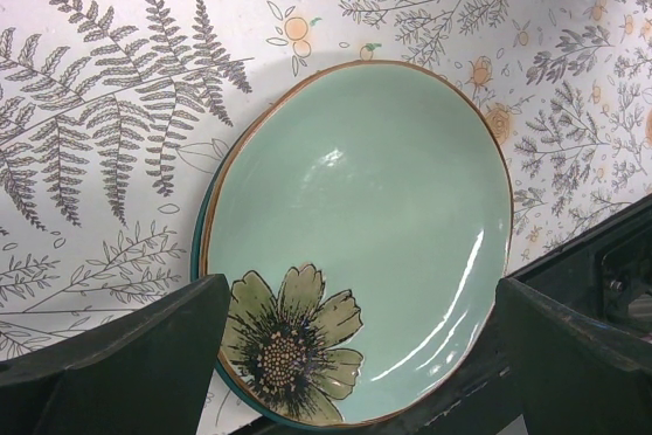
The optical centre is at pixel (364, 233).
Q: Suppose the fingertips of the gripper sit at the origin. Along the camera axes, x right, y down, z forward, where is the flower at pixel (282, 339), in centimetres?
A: -4.1, 3.7, 8.8
